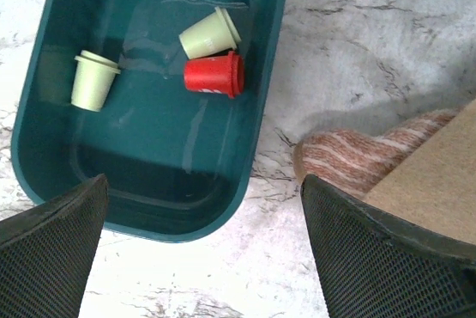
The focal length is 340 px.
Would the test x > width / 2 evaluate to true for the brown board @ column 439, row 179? Yes
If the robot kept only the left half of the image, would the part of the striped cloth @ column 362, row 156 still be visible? No
